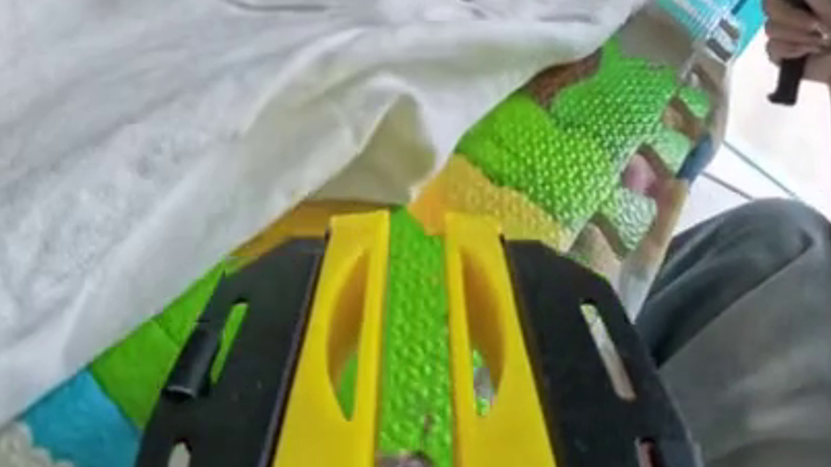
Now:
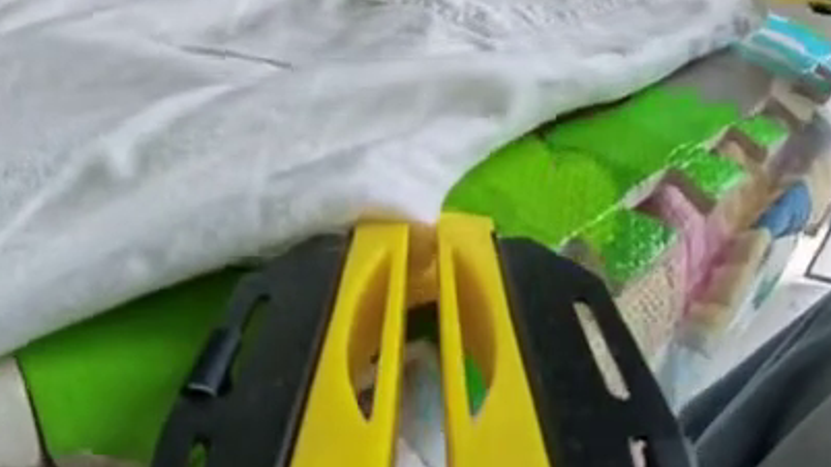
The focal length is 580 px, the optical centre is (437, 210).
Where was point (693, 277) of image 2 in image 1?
[633, 216]
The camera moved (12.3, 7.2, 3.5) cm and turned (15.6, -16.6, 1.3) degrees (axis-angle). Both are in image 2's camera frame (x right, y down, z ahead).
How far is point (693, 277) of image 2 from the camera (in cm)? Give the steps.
In image 1: (633, 216)
Lens distortion: too large to triangulate
Depth ≈ 33.8 cm
